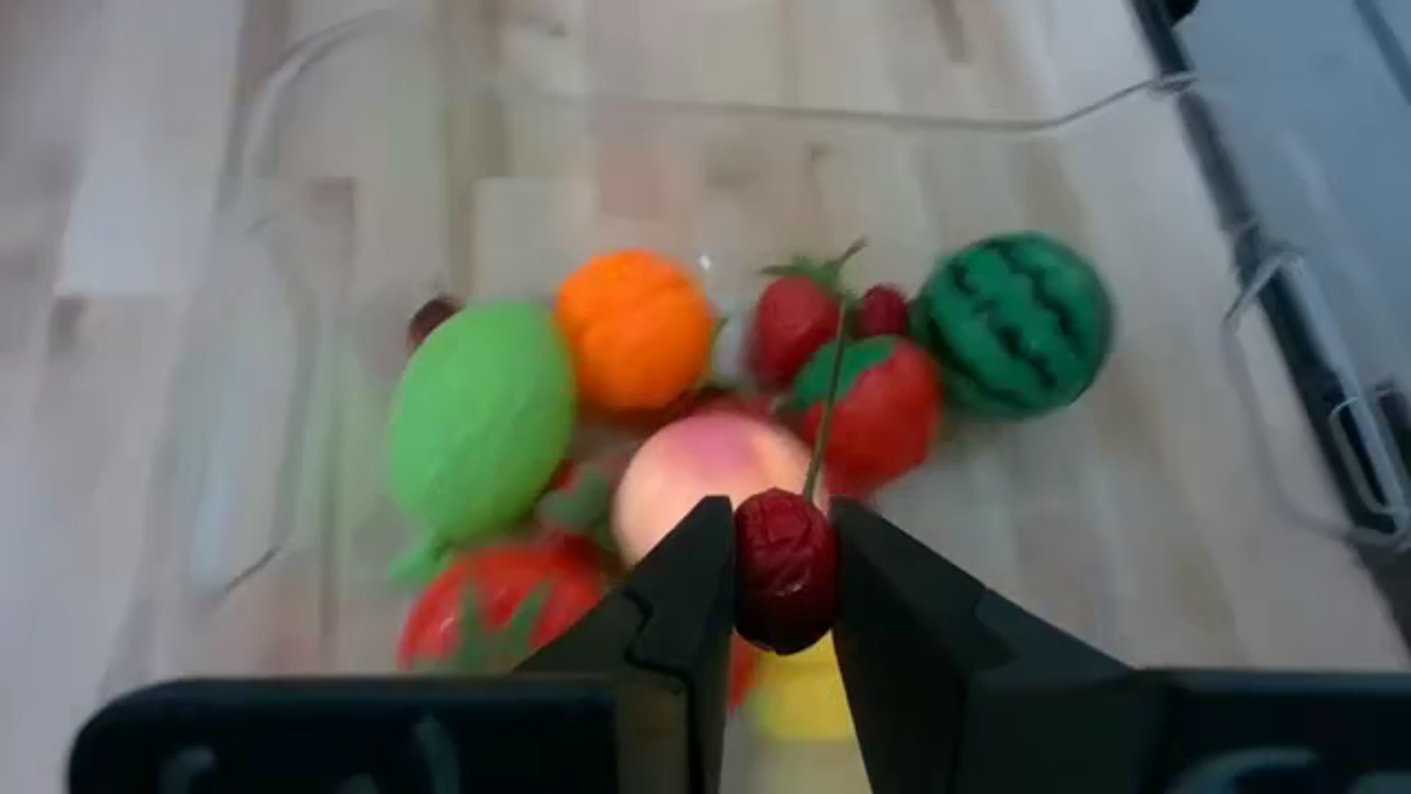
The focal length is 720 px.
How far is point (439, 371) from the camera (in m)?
0.193
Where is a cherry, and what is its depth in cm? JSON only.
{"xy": [788, 565], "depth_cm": 9.1}
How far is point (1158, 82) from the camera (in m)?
0.344
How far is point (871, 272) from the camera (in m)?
0.279
